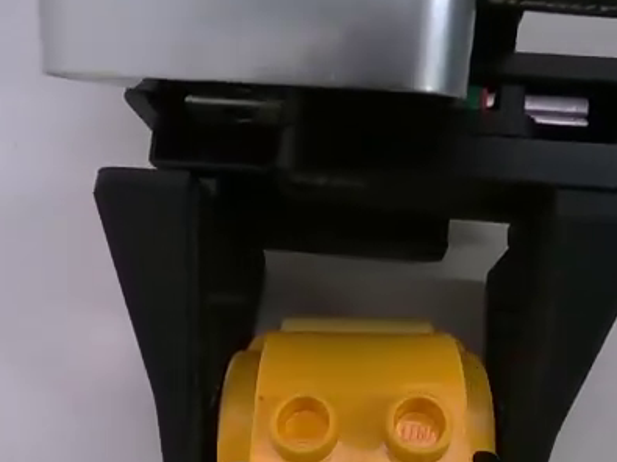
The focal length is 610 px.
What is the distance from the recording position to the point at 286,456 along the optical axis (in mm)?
86

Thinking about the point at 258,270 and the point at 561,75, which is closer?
the point at 561,75

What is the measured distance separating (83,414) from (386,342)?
0.093m

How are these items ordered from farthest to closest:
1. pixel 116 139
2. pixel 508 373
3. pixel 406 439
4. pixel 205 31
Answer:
pixel 116 139, pixel 508 373, pixel 406 439, pixel 205 31

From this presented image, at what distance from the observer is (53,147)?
22.0cm

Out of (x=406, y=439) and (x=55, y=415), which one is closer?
(x=406, y=439)

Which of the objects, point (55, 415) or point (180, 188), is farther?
point (55, 415)

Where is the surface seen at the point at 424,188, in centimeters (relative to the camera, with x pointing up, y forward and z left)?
(0.7, 10.6, -2.0)

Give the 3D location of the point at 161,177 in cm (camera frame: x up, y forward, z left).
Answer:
(0.9, 11.2, 2.6)

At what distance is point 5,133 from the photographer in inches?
8.89

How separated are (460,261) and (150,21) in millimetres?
136

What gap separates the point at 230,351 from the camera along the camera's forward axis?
5.26 inches

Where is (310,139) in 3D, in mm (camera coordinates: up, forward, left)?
(16, 108, 0)

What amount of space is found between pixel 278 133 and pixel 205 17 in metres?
0.047

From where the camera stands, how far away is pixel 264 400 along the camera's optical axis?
0.092m

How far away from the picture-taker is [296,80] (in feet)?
0.211

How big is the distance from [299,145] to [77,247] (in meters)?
0.109

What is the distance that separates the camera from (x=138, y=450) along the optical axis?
0.487ft

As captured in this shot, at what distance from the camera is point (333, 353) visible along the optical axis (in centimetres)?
9.8

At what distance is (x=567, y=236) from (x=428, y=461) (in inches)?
1.71

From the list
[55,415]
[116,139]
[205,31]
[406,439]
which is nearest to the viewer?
[205,31]

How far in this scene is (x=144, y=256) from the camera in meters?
0.114
